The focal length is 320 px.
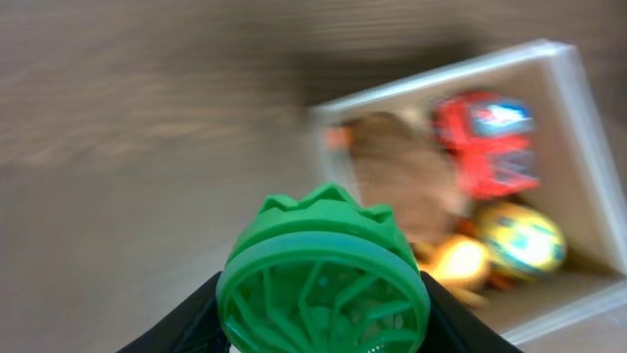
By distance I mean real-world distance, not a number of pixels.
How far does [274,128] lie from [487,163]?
0.624 feet

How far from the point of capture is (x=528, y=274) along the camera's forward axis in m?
0.249

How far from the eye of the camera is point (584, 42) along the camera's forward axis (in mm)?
356

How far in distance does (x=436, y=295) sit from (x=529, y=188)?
249mm

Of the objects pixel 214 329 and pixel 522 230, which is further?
pixel 522 230

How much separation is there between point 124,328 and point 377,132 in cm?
27.9

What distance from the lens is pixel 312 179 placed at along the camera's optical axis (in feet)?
1.014

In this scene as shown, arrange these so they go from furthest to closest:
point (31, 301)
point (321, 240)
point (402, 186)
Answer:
point (31, 301) → point (402, 186) → point (321, 240)

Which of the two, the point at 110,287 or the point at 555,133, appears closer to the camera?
the point at 555,133

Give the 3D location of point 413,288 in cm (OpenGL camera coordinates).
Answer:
(2.2, -2.5, -7.1)

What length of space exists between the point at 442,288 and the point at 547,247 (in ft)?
0.732

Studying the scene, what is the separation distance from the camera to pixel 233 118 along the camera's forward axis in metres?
0.305

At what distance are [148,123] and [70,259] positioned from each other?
13.9 centimetres

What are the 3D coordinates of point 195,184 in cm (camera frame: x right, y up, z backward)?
(-11.3, -0.7, -29.7)

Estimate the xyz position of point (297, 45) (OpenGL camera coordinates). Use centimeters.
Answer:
(-1.9, 13.1, -31.7)

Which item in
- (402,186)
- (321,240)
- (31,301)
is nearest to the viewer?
(321,240)

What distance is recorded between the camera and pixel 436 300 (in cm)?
7.4

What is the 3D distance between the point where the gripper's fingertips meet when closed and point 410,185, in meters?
0.169

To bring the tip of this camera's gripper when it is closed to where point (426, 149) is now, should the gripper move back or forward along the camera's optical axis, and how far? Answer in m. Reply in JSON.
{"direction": "forward", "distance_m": 0.156}

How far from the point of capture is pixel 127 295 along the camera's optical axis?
0.283 m

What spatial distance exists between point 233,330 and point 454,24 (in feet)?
1.219

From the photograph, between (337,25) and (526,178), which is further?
(337,25)

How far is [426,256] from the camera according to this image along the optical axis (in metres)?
0.245

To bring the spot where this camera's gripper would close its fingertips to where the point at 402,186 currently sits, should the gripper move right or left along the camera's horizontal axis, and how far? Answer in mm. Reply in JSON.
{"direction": "right", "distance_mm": 67}

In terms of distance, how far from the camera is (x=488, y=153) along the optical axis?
0.258 meters

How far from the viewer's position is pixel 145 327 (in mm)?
282

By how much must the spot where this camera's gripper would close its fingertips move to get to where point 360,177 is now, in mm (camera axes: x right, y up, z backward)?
(34, 33, -149)
